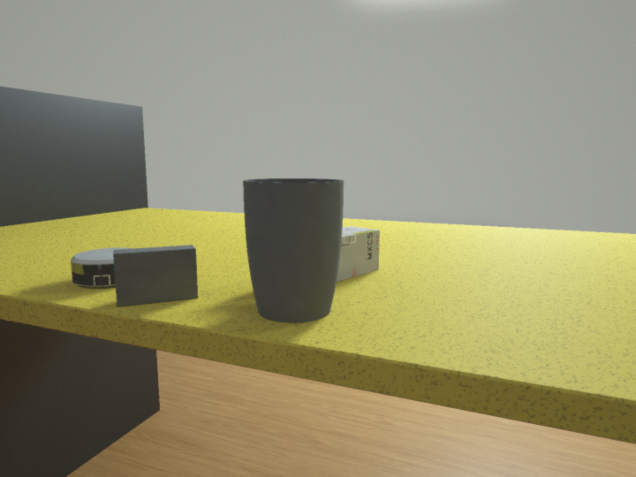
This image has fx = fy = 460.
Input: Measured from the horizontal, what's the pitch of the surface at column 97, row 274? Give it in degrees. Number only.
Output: 90
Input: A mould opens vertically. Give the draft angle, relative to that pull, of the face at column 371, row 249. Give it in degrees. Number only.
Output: 0
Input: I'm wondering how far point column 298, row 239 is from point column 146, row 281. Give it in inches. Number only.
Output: 7.3
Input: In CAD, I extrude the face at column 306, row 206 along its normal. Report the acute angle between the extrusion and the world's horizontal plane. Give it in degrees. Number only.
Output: 1
